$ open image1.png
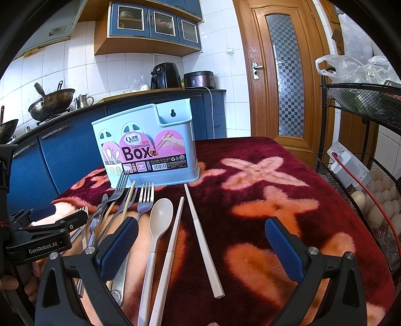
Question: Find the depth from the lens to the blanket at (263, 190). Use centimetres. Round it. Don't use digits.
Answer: twenty-one centimetres

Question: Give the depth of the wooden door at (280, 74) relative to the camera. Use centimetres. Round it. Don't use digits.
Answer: one hundred five centimetres

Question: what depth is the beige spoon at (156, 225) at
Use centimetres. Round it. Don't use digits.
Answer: sixteen centimetres

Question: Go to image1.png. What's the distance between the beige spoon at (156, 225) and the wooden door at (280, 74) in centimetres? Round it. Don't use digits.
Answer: one hundred fifty-two centimetres

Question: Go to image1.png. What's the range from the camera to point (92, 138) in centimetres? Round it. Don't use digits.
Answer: sixty centimetres

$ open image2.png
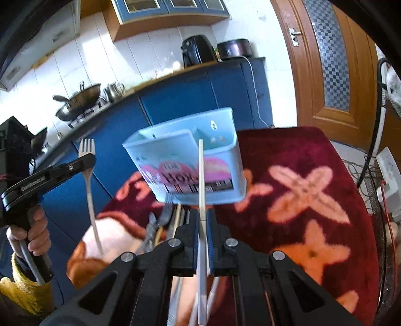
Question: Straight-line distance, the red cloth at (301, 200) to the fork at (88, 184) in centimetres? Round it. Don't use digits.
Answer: thirty-two centimetres

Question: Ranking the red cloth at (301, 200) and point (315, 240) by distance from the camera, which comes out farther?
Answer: the red cloth at (301, 200)

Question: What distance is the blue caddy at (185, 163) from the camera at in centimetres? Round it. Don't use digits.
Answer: twenty-two centimetres

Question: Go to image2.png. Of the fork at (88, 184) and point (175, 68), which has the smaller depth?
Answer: the fork at (88, 184)

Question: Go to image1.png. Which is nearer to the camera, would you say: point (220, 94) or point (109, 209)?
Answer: point (109, 209)

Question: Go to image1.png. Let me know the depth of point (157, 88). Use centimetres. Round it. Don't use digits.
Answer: one hundred eleven centimetres

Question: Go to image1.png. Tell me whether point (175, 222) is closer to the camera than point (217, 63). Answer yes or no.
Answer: yes

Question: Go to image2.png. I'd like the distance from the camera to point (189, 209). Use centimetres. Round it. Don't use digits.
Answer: twenty-seven centimetres

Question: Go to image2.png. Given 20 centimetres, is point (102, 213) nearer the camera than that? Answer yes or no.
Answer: no

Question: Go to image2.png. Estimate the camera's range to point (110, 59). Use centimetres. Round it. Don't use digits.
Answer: seventy-eight centimetres

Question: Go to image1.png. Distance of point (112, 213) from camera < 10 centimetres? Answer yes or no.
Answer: no

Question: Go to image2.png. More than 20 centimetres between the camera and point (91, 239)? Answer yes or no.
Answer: yes

